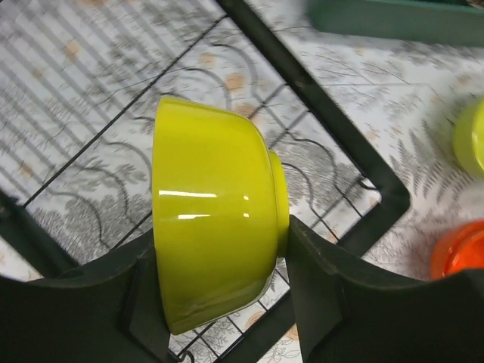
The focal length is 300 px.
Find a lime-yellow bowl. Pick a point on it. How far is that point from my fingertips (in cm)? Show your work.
Where the fingertips would meet: pixel (233, 220), depth ≈ 14.9 cm
Lime-yellow bowl: pixel (221, 204), depth ≈ 10.7 cm
Ahead = object depth − fingertip depth = 10.7 − 14.9 = -4.2 cm
Right of the fingertips ≈ -0.4 cm
Down from the fingertips ≈ -1.1 cm
Total distance = √(ahead² + right² + down²) = √((-4.2)² + (-0.4)² + (-1.1)²) = 4.4 cm
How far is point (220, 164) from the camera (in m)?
0.112
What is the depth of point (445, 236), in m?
0.313
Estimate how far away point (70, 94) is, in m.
0.304
